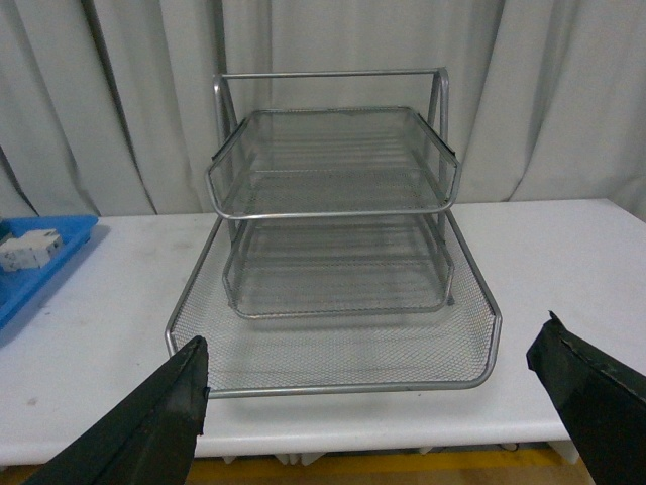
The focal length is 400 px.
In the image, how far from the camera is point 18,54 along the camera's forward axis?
594mm

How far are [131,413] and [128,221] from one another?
765 mm

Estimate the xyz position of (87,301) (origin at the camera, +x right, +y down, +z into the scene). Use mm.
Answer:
(-328, 75, 554)

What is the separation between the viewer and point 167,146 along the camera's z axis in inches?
26.89

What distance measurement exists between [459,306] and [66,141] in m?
0.69

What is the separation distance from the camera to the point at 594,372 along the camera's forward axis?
0.08 m

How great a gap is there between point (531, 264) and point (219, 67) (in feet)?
1.87

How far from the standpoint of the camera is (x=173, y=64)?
603 millimetres

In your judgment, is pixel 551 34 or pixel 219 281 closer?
pixel 219 281

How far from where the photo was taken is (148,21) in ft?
1.93

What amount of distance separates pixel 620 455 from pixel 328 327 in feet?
1.41

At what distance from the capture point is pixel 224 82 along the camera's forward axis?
1.911 ft

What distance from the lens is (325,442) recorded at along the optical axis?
37.1cm

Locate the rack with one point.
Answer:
[333, 215]

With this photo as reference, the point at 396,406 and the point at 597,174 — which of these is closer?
the point at 396,406

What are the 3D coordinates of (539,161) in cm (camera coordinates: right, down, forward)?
(38.3, -15.3, 70.8)

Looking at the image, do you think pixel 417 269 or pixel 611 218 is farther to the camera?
pixel 611 218

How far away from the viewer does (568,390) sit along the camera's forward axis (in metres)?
0.09
